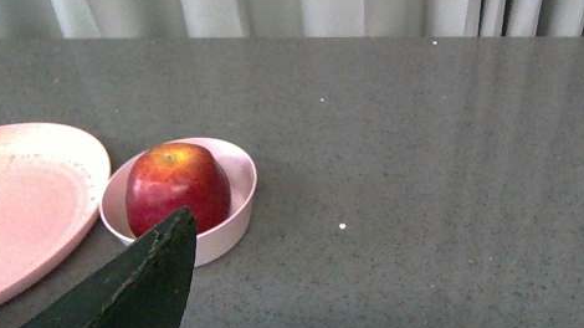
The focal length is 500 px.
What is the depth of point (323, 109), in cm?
56.6
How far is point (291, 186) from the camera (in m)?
0.454
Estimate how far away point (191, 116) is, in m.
0.556
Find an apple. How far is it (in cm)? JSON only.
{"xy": [175, 175], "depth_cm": 36.0}
